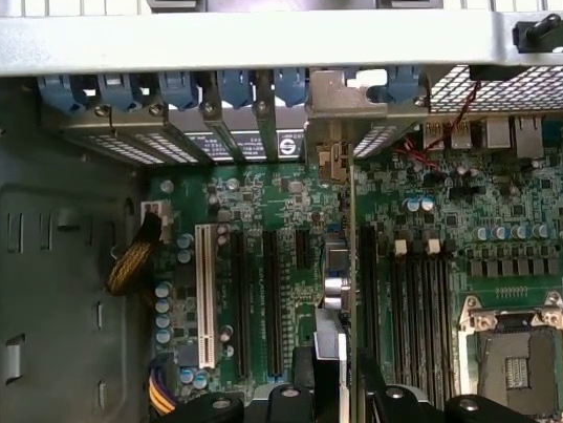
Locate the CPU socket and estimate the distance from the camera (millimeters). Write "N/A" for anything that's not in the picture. (515,355), 261 millimetres
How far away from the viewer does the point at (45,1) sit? 299 millimetres.
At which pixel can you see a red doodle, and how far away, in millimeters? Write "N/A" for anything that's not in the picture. N/A
